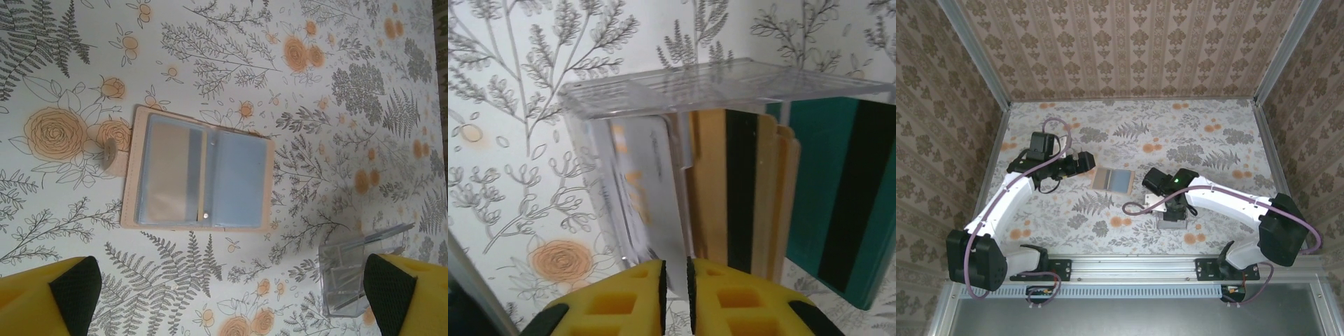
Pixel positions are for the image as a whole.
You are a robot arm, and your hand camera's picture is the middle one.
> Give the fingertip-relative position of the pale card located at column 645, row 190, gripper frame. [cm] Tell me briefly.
Head 1.3cm to the left, 1.7cm up and 2.7cm forward.
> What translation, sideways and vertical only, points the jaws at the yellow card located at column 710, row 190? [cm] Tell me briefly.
I'd say 1.5cm to the right and 1.4cm up.
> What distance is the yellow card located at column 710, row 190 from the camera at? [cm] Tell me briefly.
About 11.7cm from the camera.
